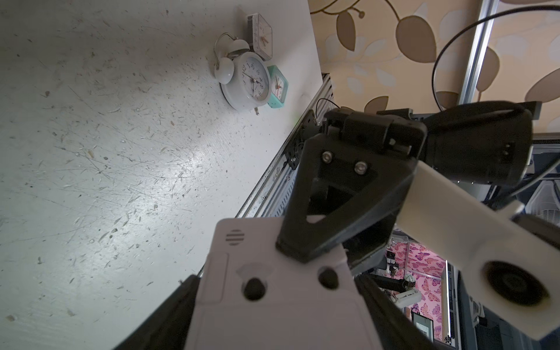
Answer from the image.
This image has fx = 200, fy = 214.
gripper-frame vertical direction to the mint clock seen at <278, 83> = up
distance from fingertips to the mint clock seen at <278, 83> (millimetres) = 400
